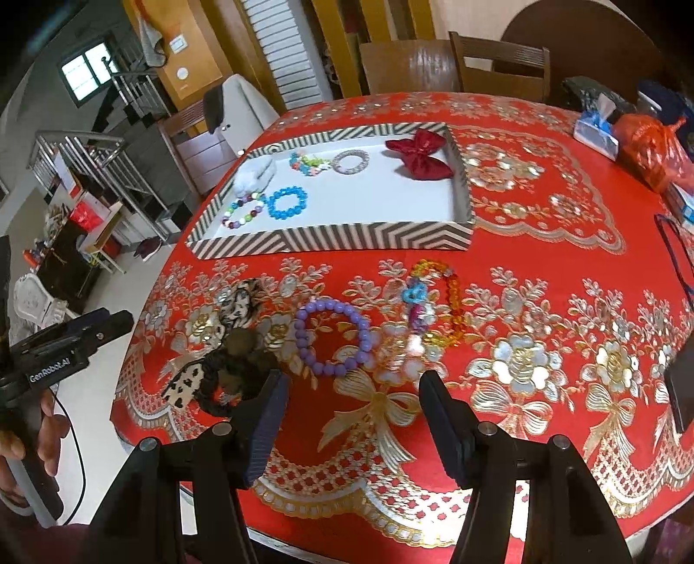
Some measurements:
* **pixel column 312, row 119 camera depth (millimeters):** 499
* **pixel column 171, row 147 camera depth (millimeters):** 765
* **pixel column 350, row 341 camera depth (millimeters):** 214
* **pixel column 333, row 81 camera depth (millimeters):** 925
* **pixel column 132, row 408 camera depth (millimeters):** 229
